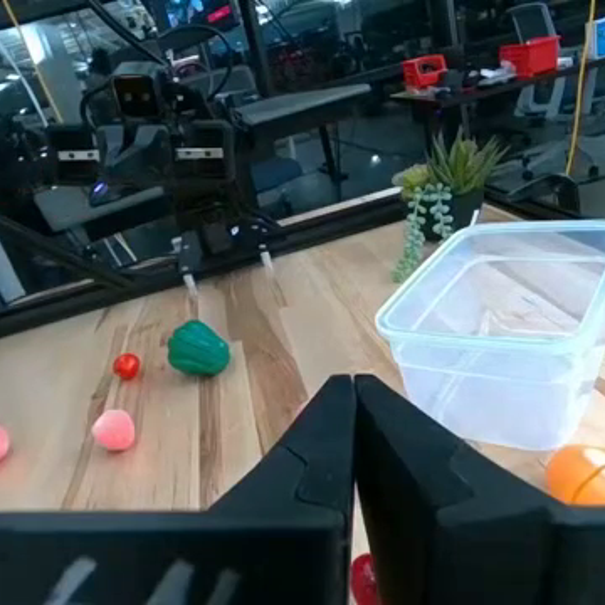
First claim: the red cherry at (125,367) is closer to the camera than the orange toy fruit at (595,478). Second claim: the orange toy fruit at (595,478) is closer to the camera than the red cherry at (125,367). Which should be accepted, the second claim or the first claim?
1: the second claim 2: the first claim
1
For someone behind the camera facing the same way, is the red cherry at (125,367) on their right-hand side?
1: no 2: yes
1
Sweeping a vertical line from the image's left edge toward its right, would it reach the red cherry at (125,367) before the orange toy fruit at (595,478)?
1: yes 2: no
1
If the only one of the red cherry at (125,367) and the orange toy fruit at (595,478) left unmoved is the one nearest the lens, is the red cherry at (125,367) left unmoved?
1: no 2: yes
1
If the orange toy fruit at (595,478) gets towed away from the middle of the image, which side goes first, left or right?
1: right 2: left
1
